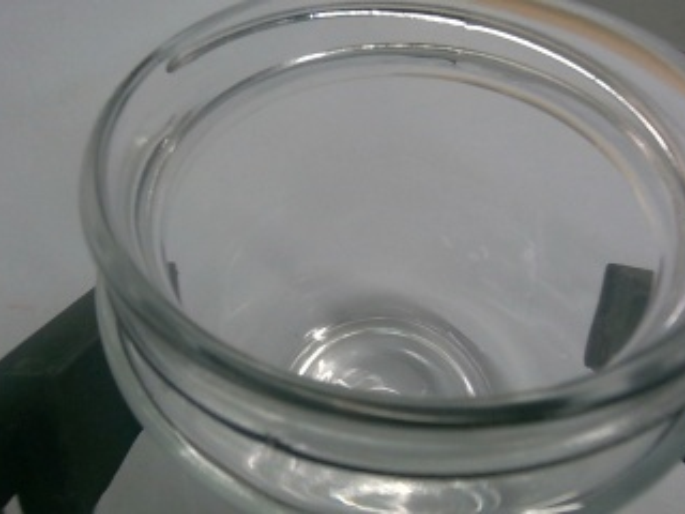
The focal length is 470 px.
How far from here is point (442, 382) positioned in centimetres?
13.9

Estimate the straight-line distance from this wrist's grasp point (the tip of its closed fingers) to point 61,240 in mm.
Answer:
141

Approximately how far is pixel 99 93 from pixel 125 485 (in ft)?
0.666

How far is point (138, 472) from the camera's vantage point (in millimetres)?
127

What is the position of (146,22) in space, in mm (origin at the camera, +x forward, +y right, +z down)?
(293, -124, -148)

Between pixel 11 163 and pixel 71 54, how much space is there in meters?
0.095

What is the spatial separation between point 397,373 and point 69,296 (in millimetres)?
119

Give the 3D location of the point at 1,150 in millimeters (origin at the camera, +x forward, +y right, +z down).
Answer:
(220, -162, -50)

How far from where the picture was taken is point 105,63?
0.265m

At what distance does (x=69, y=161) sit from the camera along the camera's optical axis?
21.3 cm

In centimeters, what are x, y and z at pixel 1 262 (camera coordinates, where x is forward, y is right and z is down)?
(17.8, -13.1, 0.2)

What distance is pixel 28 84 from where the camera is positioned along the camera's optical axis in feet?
0.831

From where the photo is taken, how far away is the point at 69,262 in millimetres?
177

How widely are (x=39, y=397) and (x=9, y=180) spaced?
0.628ft

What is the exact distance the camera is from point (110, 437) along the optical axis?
0.229ft

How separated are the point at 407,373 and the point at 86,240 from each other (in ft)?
0.440

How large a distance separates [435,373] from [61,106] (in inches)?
9.08

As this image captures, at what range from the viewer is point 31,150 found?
0.718ft

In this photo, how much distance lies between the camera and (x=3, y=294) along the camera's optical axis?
6.63 inches
